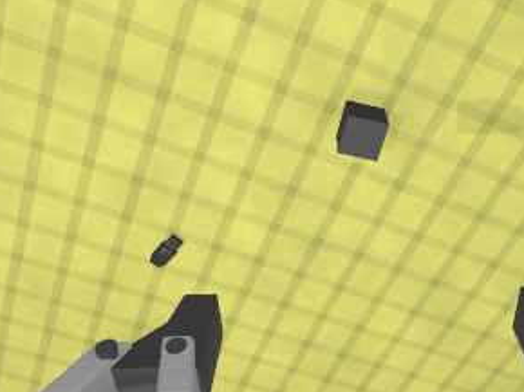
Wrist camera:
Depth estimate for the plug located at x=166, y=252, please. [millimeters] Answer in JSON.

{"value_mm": 486}

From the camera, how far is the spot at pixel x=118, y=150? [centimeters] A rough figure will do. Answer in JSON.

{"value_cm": 45}

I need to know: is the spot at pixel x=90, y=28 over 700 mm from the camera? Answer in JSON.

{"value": false}

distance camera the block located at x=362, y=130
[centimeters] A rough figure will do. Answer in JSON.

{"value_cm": 39}

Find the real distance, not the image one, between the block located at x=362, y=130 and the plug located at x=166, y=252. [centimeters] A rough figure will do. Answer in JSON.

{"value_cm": 21}

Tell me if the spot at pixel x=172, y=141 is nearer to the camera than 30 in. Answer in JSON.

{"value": true}

